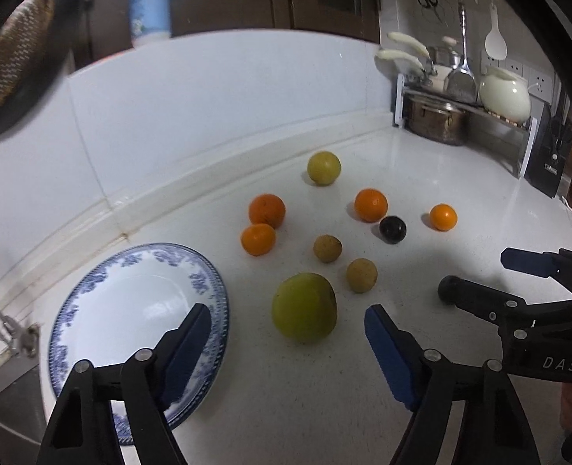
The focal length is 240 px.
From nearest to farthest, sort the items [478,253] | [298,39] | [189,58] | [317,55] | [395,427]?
1. [395,427]
2. [478,253]
3. [189,58]
4. [298,39]
5. [317,55]

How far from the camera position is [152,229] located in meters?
0.295

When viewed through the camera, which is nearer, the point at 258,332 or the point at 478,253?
the point at 258,332

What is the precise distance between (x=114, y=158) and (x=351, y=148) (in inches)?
16.93

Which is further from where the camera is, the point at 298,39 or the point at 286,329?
the point at 298,39

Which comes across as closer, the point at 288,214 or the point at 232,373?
the point at 232,373

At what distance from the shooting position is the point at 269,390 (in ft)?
0.453

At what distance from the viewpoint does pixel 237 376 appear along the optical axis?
14.7 centimetres

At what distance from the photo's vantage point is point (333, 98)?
0.444 meters

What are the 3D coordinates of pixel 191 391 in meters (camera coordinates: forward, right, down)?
(0.128, -0.065, 0.108)

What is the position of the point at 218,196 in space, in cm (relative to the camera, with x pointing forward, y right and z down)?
(34.6, -10.1, -5.4)

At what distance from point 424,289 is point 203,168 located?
0.326 metres

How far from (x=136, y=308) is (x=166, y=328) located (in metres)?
0.048

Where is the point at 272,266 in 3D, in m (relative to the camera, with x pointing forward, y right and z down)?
(0.228, -0.013, 0.033)

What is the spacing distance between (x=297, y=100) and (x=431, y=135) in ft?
1.264

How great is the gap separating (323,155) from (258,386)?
0.957 feet

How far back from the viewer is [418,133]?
0.549 m

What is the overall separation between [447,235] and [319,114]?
0.341 meters

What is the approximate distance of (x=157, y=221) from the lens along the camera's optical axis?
312mm

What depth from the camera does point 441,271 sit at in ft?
0.667

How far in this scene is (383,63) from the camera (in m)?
0.481

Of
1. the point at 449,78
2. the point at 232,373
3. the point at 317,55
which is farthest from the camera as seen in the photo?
the point at 449,78

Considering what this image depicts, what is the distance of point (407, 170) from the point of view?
37.9 cm
